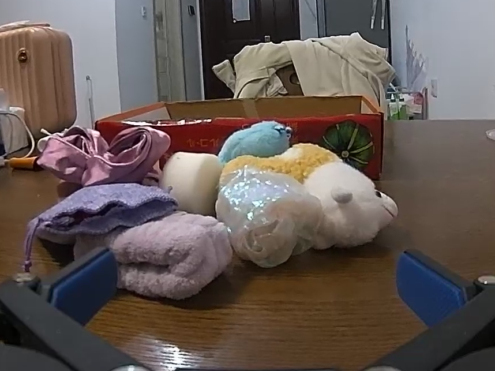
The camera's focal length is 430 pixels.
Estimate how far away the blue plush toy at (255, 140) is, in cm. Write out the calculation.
Actual span ≈ 6.3 cm
Edges: (222, 145), (290, 135)
Span in pixels = √((290 − 222)² + (145 − 135)²) = 69 px
Depth = focal length × actual span / span in pixels = 430 × 6.3 / 69 = 39.3 cm
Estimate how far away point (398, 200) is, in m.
0.384
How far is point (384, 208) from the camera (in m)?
0.284
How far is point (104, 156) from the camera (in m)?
0.337
